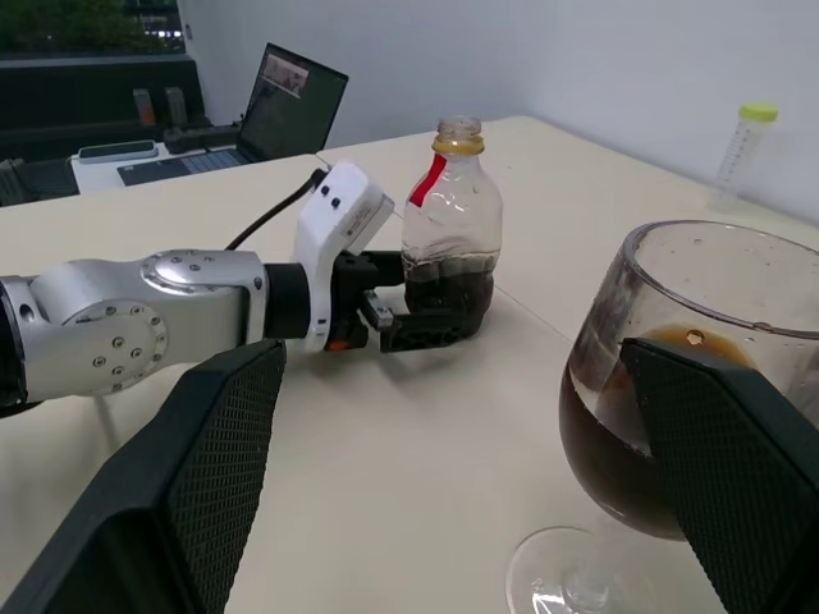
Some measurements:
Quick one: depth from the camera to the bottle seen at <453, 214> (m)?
0.307 m.
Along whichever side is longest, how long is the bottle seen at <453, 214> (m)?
0.122 m.
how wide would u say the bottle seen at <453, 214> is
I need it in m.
0.064 m.
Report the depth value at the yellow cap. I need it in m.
0.503 m.
